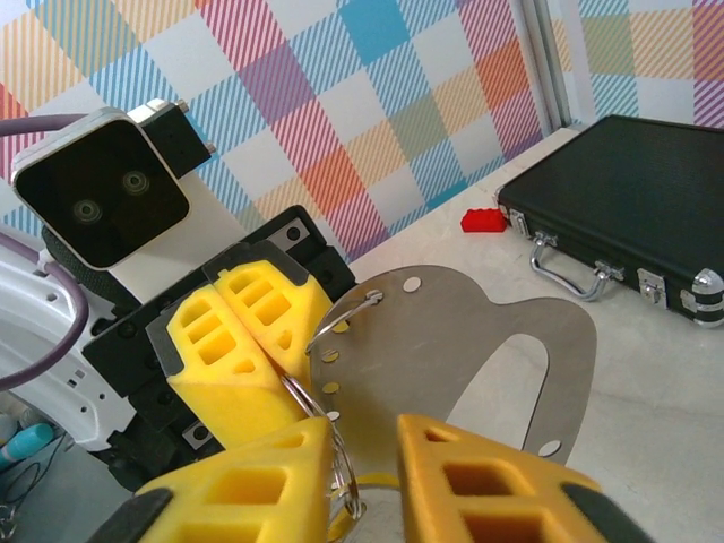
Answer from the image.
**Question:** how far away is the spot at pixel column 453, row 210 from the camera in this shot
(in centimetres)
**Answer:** ~73.5 centimetres

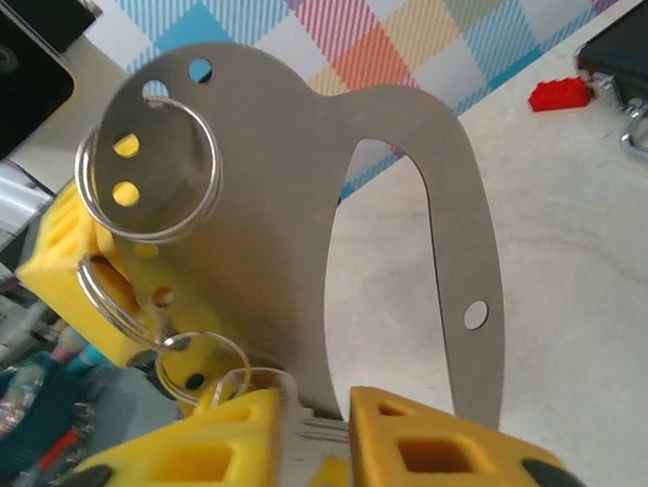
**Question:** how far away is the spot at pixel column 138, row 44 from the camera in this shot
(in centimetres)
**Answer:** ~62.2 centimetres

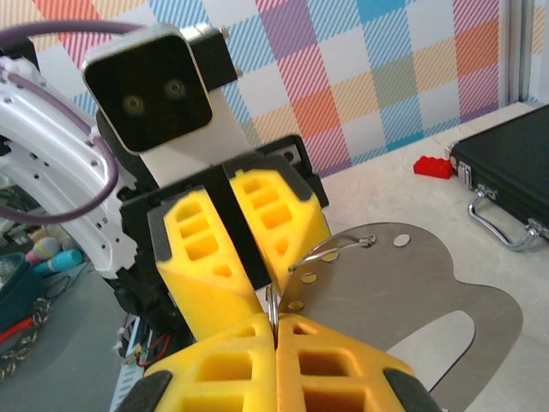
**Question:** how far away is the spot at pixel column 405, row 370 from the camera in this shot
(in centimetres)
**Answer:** ~6.3 centimetres

